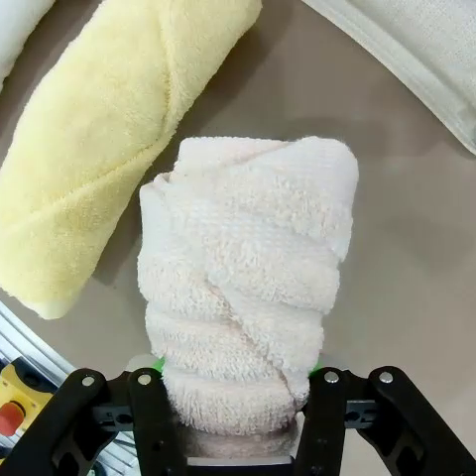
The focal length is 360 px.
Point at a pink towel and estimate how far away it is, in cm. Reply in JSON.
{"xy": [245, 269], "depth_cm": 9.7}
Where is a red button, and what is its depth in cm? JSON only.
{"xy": [7, 420], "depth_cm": 34.0}
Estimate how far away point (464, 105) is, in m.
0.177
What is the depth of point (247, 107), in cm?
21.2
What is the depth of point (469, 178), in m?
0.215
